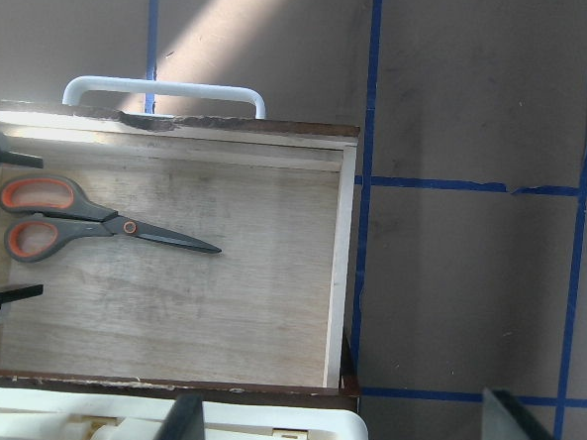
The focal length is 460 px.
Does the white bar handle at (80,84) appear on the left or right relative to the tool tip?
left
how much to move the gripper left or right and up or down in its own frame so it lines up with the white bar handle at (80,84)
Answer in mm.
left 195 mm; up 156 mm
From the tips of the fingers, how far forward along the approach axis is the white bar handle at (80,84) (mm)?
about 224 mm
